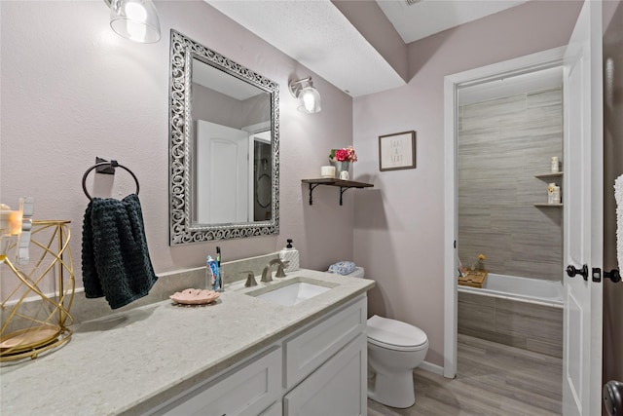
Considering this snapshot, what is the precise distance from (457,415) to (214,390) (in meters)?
1.70

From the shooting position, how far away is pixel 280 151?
6.02 ft

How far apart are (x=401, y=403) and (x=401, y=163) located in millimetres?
1695

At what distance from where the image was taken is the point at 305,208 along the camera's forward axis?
6.70ft

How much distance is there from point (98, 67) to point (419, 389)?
99.8 inches

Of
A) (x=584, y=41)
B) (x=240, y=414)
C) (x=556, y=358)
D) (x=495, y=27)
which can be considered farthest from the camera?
(x=556, y=358)

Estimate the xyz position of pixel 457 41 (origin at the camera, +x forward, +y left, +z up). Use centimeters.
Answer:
(214, -108, 124)

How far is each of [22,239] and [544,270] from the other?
402cm

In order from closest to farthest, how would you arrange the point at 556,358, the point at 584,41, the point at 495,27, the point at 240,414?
the point at 240,414, the point at 584,41, the point at 495,27, the point at 556,358

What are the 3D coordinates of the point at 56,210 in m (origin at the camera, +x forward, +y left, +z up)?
(0.96, 0.85, -0.01)

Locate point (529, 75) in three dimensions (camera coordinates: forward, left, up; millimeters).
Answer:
(2717, -2051, 1248)

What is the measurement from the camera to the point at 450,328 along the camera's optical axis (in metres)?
2.12

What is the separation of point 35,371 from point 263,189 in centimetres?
120

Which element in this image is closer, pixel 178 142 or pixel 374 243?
pixel 178 142

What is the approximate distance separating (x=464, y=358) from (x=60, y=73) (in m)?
3.09

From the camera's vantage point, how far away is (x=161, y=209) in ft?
4.07

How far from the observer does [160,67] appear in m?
1.23

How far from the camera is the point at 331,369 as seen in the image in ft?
4.04

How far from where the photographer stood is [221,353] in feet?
2.53

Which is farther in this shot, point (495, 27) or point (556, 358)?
point (556, 358)

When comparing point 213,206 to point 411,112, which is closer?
point 213,206

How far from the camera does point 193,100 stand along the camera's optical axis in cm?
135

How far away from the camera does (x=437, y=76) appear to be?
2201 mm
